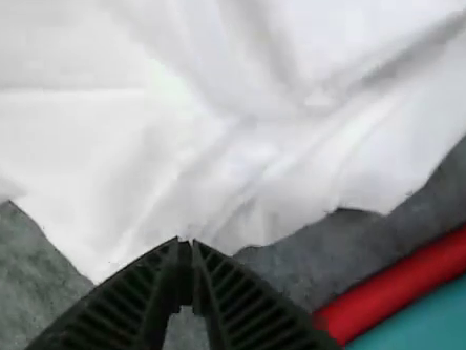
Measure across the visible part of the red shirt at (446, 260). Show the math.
Physical size ≈ 1.3 cm
Endpoints: (435, 241), (456, 277)
Size in pixels = √((456 − 435)² + (277 − 241)²) = 42 px
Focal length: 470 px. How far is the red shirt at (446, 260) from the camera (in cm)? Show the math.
Distance from the camera = focal length × physical size ÷ size in pixels = 470 × 1.3 ÷ 42 = 14.5 cm
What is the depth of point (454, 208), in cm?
16.4
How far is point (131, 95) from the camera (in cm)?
14.5
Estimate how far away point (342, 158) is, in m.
0.133
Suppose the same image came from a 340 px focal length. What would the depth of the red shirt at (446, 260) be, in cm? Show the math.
Distance from the camera = focal length × physical size ÷ size in pixels = 340 × 1.3 ÷ 42 = 10.5 cm
